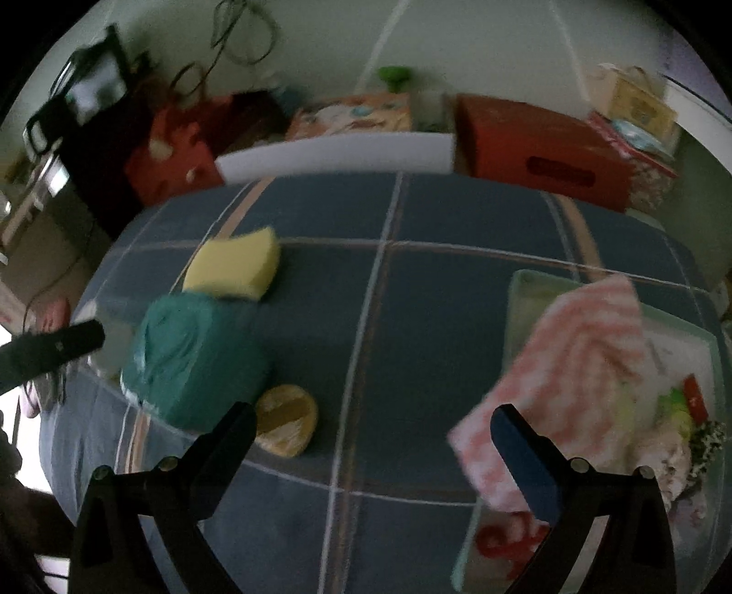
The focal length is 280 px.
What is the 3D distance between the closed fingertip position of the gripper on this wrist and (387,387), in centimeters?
6.4

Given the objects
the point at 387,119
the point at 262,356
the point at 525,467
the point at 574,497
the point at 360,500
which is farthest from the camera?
the point at 387,119

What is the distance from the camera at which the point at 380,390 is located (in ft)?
0.628

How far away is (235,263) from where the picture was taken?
0.752 ft

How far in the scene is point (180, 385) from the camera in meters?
0.121

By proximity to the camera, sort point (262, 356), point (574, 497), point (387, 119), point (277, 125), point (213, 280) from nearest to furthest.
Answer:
1. point (574, 497)
2. point (262, 356)
3. point (213, 280)
4. point (387, 119)
5. point (277, 125)

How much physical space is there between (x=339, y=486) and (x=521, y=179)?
1.585 ft

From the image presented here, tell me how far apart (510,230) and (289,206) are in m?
0.258

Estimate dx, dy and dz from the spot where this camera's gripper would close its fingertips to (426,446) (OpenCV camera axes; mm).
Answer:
(35, 45, 39)

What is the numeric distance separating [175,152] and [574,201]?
68.9cm

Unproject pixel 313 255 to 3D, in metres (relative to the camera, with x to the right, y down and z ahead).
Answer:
(-0.056, -0.065, 0.265)

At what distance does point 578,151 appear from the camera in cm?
30.8

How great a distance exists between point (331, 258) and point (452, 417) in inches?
6.93

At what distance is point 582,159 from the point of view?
1.033 ft

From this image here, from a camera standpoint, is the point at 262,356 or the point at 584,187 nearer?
the point at 262,356

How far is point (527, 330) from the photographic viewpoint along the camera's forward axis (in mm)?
195

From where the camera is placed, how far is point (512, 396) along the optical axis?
11.7 cm

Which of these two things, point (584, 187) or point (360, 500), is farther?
point (584, 187)

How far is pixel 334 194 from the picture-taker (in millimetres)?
319

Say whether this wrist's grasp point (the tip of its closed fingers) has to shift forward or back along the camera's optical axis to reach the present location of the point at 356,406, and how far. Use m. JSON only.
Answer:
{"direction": "forward", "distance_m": 0.058}

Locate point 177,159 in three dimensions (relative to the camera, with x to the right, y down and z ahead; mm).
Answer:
(-382, -321, 387)

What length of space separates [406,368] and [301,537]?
14.3 centimetres

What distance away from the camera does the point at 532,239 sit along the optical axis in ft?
0.822

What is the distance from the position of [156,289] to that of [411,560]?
37.7 cm

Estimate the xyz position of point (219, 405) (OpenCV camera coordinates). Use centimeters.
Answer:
(-8.9, 5.0, 14.4)

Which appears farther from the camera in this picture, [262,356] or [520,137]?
[520,137]

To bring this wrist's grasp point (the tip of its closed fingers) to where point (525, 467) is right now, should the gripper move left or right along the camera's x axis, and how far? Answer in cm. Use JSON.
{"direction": "right", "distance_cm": 4.9}
